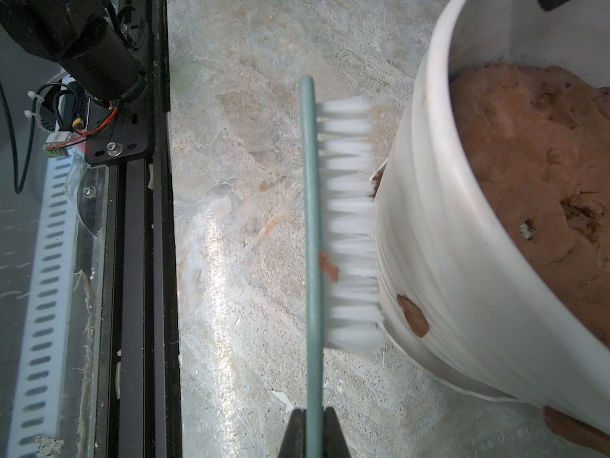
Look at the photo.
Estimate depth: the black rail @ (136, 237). 0.253 meters
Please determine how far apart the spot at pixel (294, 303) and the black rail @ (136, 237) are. 0.167 meters
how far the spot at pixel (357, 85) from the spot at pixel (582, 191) 0.230 meters
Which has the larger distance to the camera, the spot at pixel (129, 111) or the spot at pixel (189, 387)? The spot at pixel (129, 111)
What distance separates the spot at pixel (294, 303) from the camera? 0.233 meters
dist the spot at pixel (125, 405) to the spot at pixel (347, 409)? 0.188 meters
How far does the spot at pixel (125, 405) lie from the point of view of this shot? 0.221 meters
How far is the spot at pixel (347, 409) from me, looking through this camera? 0.215 meters
